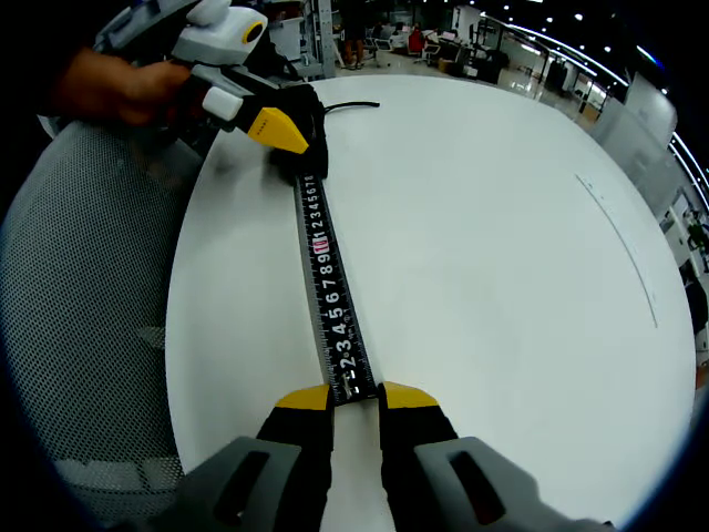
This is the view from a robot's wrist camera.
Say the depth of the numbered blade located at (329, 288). 0.147m.
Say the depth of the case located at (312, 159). 0.187m.
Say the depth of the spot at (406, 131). 0.262m.
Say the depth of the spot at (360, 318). 0.148m.
